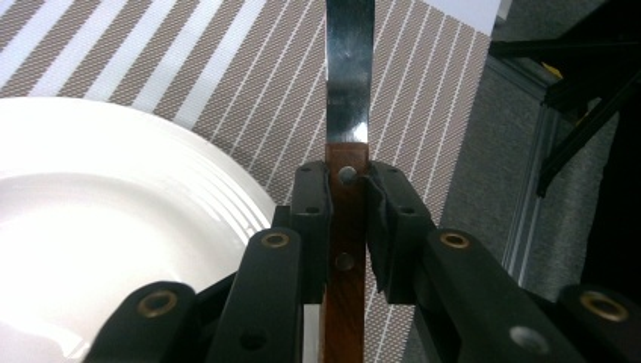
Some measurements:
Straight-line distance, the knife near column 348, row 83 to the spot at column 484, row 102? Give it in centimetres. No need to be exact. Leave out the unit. 113
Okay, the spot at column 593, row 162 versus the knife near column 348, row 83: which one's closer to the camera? knife near column 348, row 83
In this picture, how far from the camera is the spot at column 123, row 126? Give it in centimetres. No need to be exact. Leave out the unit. 14
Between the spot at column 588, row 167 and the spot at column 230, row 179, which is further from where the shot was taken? spot at column 588, row 167
